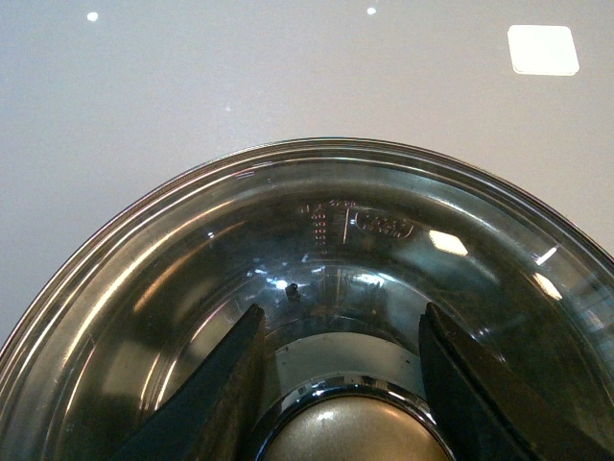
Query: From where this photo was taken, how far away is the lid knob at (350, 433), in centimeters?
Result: Approx. 7.6 centimeters.
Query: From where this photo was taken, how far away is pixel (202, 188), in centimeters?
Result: Approx. 15.9 centimeters.
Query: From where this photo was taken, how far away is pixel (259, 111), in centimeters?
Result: Approx. 35.5 centimeters.
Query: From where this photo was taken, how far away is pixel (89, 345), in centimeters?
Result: Approx. 14.4 centimeters.
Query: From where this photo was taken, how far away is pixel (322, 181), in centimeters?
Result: Approx. 16.6 centimeters.
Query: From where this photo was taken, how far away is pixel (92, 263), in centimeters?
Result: Approx. 14.3 centimeters.
